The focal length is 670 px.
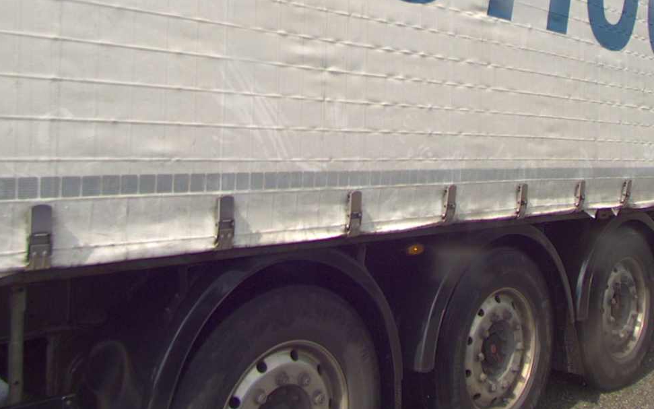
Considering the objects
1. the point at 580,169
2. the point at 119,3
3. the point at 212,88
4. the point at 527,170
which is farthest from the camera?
the point at 580,169

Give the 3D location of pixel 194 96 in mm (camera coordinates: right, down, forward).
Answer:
(-367, -286, 1831)

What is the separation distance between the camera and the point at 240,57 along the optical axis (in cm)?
196

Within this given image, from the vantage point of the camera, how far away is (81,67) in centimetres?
168

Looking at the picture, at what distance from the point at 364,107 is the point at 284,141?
15.4 inches

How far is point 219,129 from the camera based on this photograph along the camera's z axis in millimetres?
2009

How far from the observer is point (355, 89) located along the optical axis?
243 centimetres

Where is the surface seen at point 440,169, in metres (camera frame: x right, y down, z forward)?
(0.45, -0.13, 2.64)

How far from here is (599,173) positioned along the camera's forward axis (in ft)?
12.0

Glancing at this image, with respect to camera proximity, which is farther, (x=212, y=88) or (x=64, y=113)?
(x=212, y=88)

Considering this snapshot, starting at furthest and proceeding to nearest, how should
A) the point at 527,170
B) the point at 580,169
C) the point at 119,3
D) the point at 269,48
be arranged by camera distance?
the point at 580,169, the point at 527,170, the point at 269,48, the point at 119,3

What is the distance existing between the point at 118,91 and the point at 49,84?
17cm

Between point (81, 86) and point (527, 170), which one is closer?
point (81, 86)

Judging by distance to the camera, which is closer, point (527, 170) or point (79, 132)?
point (79, 132)

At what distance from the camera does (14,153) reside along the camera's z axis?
61.1 inches

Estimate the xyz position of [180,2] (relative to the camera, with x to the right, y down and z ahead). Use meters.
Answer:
(-0.41, -0.55, 1.83)

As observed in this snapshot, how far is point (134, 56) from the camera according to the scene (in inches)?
68.9

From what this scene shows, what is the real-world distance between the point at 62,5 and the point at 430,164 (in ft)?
4.79

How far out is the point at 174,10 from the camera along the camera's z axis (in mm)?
1804

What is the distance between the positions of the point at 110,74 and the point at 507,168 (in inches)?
72.2

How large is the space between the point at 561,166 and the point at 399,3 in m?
1.23

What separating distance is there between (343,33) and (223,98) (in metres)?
0.59

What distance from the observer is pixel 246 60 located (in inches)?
77.8
